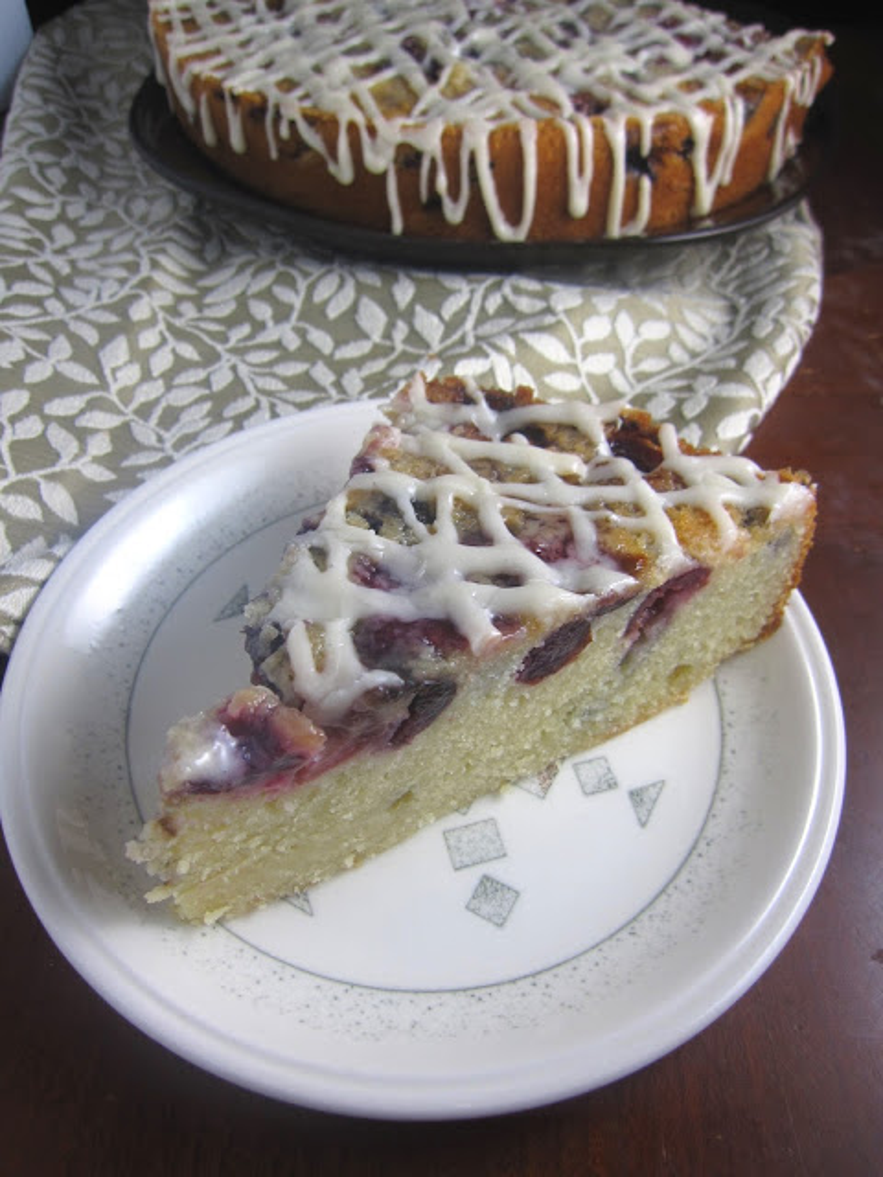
Ignore everything else; how wide is the slice of cake seen at (x=466, y=629)? I need it in centimeters. No need to be exact. Don't use digits.
six centimetres
What's the depth to the slice of cake seen at (x=466, y=629)? I need it in centimeters. No need to be exact. Don't use digits.
twenty-six centimetres
If you measured the slice of cake seen at (x=466, y=629) with a tape, what would you get along its longest side? I need it in centimeters. No need to be exact. Don't use digits.
thirteen centimetres
